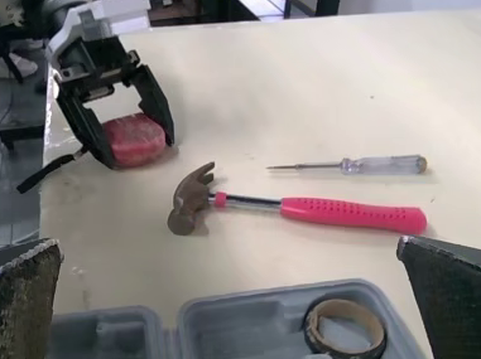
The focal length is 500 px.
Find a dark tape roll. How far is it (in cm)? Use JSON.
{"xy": [341, 309], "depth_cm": 27.9}
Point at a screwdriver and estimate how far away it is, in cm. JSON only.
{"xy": [403, 164], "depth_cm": 39.5}
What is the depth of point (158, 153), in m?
0.428
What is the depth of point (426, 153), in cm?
42.5
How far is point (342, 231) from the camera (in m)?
0.349
